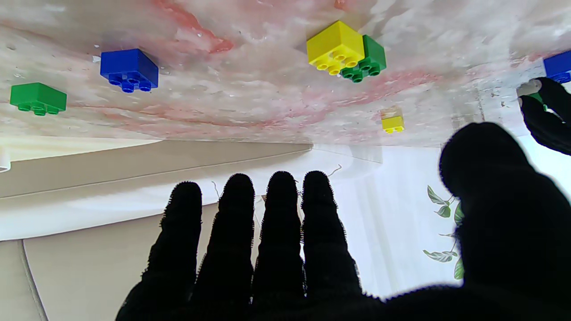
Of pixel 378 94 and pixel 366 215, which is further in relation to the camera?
pixel 366 215

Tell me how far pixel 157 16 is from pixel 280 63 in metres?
0.108

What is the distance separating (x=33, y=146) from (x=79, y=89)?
27.3 cm

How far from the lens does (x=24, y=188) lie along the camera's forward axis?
1.284 ft

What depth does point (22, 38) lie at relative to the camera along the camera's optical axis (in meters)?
0.171

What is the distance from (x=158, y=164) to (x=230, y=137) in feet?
0.492

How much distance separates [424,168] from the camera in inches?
31.41

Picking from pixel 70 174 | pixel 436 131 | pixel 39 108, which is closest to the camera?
pixel 39 108

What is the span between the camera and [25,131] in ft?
1.246

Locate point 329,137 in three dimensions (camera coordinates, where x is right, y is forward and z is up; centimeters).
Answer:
(12.2, 57.6, 5.1)

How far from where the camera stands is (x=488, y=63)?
0.250 meters

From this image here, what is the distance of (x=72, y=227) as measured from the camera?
15.97 inches

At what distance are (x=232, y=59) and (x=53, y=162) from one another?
41.5cm

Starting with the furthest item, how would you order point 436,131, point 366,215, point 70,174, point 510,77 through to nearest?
point 366,215
point 436,131
point 70,174
point 510,77

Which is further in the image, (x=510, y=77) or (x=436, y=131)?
(x=436, y=131)

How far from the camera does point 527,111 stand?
12.07 inches

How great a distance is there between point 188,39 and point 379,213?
27.50 inches

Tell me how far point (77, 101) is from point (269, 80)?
22.8 centimetres

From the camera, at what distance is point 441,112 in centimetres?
41.1

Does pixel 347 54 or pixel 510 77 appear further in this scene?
pixel 510 77

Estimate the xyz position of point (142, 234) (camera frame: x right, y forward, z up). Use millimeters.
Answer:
(-248, 448, -138)

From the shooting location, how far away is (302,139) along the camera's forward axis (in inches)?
22.37

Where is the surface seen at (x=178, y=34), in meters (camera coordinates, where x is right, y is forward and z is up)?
(-0.073, 0.179, 0.092)
